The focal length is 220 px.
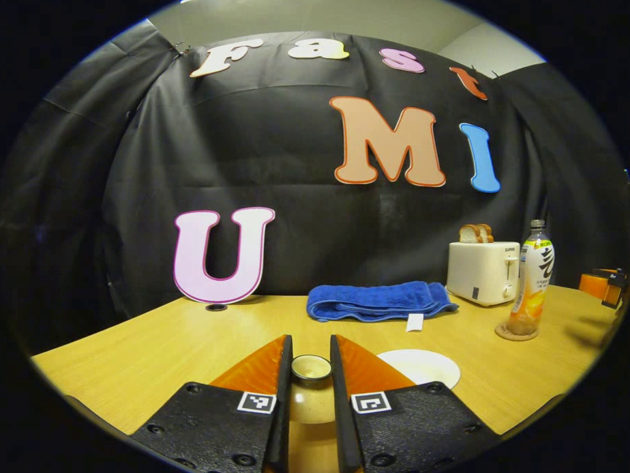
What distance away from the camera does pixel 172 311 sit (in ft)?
1.300

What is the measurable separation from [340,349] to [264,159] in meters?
0.593

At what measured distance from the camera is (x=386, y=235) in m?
0.604

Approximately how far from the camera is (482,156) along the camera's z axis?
56.2cm

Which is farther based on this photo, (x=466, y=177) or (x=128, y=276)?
(x=466, y=177)

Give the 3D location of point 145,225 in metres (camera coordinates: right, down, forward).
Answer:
(-0.487, -0.040, 0.491)

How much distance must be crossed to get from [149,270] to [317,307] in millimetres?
488

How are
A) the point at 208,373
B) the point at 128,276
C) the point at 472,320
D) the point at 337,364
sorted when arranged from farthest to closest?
the point at 128,276 → the point at 472,320 → the point at 208,373 → the point at 337,364

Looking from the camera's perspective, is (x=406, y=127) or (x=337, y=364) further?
(x=406, y=127)

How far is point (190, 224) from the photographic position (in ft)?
1.824

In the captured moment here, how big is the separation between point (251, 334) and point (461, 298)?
0.524 m

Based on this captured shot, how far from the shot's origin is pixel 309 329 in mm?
370

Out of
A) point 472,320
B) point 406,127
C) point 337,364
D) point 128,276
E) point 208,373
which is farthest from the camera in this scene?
point 406,127

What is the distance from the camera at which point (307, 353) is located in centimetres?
27.3

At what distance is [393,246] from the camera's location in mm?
610

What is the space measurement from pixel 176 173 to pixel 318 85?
556mm

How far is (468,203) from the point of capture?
0.589 m

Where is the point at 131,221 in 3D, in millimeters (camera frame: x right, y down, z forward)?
(-520, -54, 460)

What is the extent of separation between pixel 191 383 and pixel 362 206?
0.587m

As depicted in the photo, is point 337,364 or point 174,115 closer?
point 337,364

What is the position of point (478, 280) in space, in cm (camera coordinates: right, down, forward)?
(38.8, 11.5, 40.2)

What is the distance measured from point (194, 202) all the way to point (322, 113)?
490 mm

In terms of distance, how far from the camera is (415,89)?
22.78 inches
